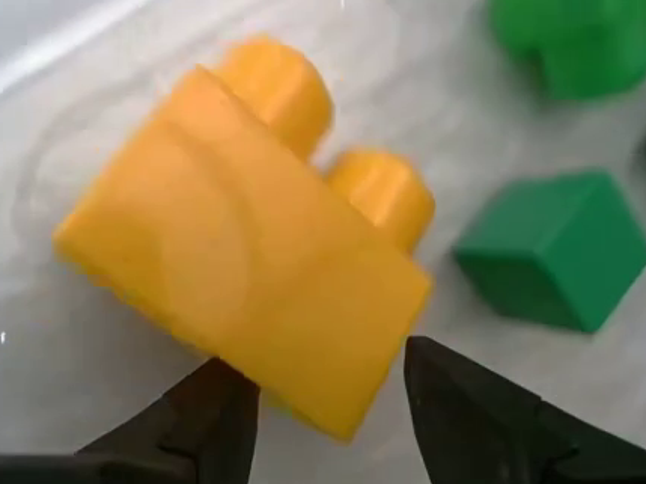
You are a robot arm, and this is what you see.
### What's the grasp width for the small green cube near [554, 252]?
Close to 1.7 inches.

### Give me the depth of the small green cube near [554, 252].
Around 4.4 inches.

